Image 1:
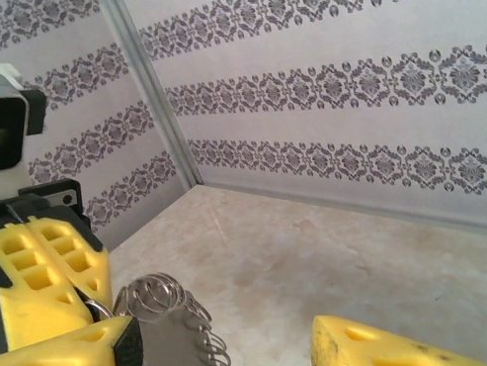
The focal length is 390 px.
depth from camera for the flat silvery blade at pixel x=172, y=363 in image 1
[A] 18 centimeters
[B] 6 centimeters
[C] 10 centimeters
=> [A]
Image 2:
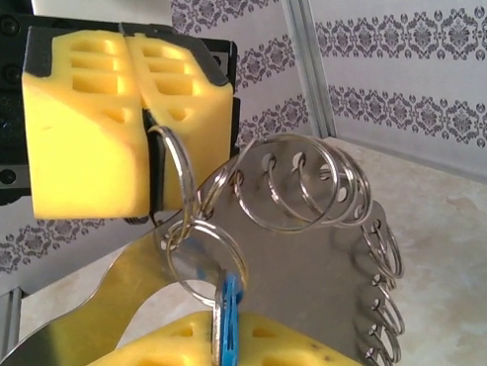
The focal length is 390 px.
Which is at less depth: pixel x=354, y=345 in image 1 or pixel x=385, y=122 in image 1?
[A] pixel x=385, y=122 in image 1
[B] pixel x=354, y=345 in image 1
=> [B]
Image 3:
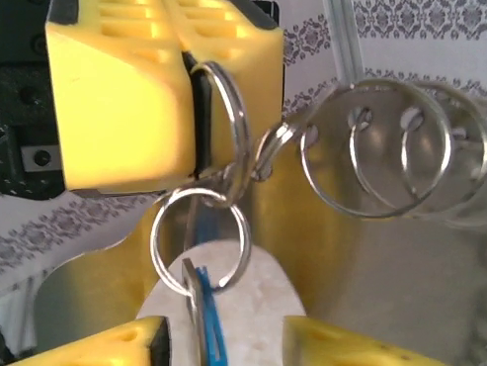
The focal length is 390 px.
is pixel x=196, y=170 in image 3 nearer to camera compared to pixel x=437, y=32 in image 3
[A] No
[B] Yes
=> [B]
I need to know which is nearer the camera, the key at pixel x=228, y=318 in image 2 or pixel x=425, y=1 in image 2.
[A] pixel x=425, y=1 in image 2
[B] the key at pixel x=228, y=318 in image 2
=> [B]
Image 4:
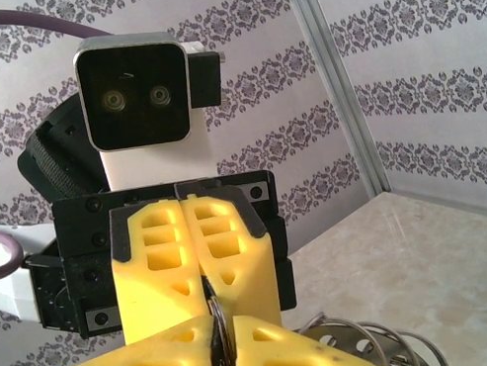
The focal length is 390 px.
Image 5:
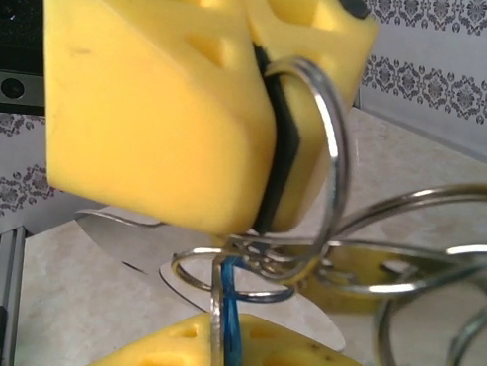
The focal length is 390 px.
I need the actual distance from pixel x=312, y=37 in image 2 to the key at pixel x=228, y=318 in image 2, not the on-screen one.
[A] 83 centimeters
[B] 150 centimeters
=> [A]
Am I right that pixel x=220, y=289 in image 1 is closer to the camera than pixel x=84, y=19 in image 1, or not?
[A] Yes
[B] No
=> [A]
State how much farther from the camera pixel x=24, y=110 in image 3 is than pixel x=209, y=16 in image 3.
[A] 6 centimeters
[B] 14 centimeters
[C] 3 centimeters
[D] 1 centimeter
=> [C]
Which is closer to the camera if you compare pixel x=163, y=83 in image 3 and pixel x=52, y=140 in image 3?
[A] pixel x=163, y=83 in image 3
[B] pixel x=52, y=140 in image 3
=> [A]
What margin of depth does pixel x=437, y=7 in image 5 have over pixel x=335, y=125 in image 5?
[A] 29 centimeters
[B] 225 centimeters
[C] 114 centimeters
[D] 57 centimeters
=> [D]
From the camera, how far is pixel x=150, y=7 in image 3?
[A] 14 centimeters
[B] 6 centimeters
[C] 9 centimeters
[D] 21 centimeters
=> [C]
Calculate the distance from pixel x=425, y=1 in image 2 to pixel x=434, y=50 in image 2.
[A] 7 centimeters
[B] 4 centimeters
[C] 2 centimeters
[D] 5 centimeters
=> [A]
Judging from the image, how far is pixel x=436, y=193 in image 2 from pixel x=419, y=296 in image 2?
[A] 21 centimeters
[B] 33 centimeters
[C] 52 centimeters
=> [A]
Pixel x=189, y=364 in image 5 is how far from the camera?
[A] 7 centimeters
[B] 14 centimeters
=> [A]
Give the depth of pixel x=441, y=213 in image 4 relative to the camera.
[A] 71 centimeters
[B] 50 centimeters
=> [A]
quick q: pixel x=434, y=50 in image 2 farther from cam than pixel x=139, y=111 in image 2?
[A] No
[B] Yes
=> [B]
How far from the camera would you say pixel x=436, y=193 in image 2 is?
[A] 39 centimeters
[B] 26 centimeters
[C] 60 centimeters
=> [C]
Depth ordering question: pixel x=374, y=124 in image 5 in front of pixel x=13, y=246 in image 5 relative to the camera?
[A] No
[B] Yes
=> [A]
